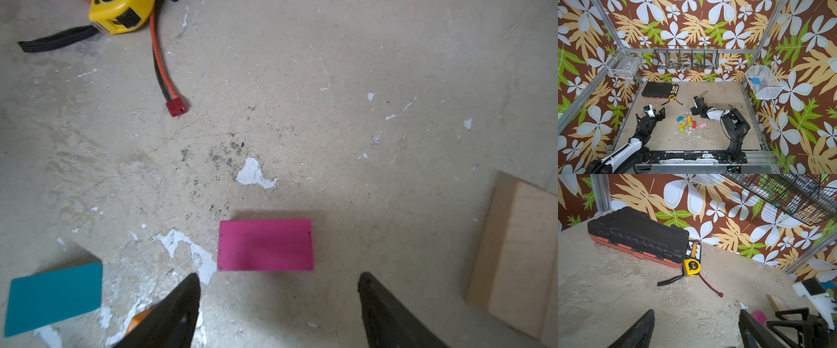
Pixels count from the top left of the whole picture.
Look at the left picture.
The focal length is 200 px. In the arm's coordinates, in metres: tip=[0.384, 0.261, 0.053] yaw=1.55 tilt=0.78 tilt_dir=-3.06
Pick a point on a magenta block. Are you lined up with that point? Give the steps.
Magenta block: pixel (265, 245)
Where the gripper would land if lowered straight down: (280, 275)
Error right in the image ~ -0.010 m
Error up in the image ~ 0.016 m
Image right, in the arm's axes = (cos(yaw), sin(yaw)) = (cos(1.55), sin(1.55)) = (0.021, 1.000)
Image up, in the arm's axes = (-sin(yaw), cos(yaw)) = (-1.000, 0.021)
Move = error right * image right + error up * image up = -0.010 * (0.021, 1.000) + 0.016 * (-1.000, 0.021) = (-0.016, -0.010) m
Target = tip + move = (0.384, 0.261) + (-0.016, -0.010) = (0.368, 0.251) m
Distance to move = sqrt((-0.016)**2 + (-0.010)**2) = 0.019 m
Lined up (within 0.02 m)? 0.019 < 0.02, so yes
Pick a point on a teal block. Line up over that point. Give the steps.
Teal block: pixel (53, 296)
Where the gripper would land if lowered straight down: (280, 275)
Error right in the image ~ -0.147 m
Error up in the image ~ -0.014 m
Image right, in the arm's axes = (cos(yaw), sin(yaw)) = (cos(1.55), sin(1.55)) = (0.021, 1.000)
Image up, in the arm's axes = (-sin(yaw), cos(yaw)) = (-1.000, 0.021)
Move = error right * image right + error up * image up = -0.147 * (0.021, 1.000) + (-0.014) * (-1.000, 0.021) = (0.011, -0.147) m
Target = tip + move = (0.384, 0.261) + (0.011, -0.147) = (0.395, 0.114) m
Distance to move = sqrt(0.011**2 + (-0.147)**2) = 0.147 m
Lined up before moving (within 0.02 m)? 0.147 >= 0.02, so no
